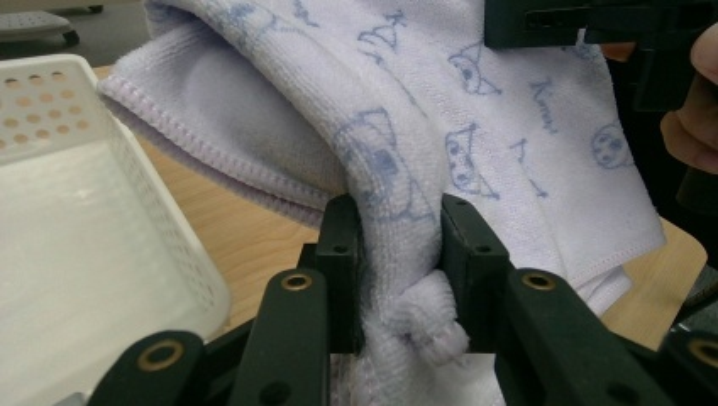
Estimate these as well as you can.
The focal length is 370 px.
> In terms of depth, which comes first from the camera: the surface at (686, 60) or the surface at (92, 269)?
surface at (686, 60)
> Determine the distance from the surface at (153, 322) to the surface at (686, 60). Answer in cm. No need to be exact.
32
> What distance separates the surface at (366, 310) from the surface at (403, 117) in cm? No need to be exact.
5
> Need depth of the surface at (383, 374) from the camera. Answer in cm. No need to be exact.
8
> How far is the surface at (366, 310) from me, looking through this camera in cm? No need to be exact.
9
